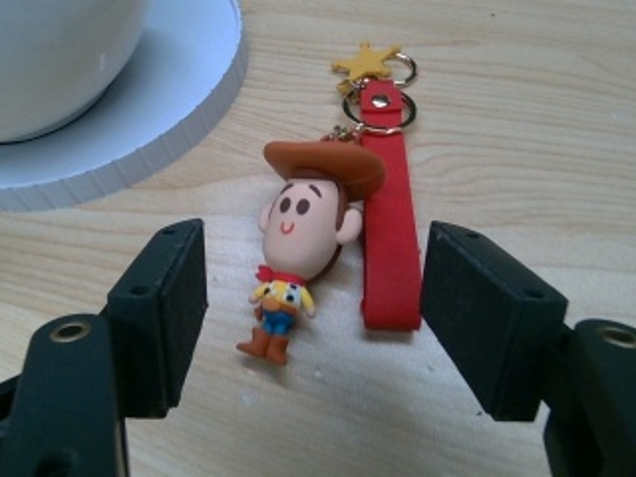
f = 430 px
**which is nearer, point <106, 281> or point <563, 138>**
point <106, 281>

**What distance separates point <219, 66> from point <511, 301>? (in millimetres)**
roughly 156 millimeters

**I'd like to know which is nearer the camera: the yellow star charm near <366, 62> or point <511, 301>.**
point <511, 301>

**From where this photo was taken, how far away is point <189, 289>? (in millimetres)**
roughly 85 millimeters

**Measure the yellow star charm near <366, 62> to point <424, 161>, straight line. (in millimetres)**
roughly 58 millimeters

